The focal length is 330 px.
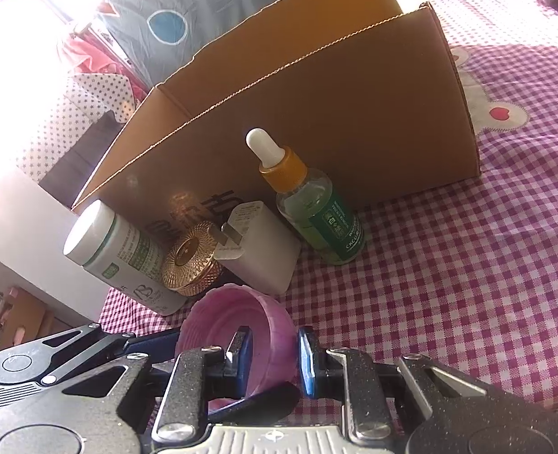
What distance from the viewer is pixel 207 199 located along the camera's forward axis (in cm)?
22.0

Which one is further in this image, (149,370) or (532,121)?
(532,121)

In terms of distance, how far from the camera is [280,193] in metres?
0.167

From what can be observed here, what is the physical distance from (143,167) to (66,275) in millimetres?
859

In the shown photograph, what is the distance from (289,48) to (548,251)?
11.69 inches

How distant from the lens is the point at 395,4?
0.248 meters

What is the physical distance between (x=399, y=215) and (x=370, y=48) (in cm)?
10.0

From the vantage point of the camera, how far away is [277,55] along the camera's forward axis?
12.72 inches

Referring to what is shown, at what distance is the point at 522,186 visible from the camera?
0.491ft

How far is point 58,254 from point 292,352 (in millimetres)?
968

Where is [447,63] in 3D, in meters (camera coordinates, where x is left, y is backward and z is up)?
(-0.074, -0.123, 0.073)

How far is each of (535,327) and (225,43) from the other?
1.172 feet

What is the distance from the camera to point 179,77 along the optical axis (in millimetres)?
358

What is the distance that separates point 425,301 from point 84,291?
992 millimetres

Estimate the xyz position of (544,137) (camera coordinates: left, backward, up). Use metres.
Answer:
(-0.160, -0.153, 0.058)

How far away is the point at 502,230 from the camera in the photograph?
14.6 cm

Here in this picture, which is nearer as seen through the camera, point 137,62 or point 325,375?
point 325,375

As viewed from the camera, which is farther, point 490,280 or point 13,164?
point 13,164

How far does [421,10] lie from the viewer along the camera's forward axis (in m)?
0.107

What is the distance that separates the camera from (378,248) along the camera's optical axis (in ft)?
0.609

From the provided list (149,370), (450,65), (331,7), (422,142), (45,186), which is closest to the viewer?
(149,370)

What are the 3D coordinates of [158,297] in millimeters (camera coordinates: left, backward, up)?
(92, -244, -53)

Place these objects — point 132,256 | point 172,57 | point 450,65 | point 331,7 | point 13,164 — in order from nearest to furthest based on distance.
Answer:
point 450,65
point 132,256
point 331,7
point 13,164
point 172,57
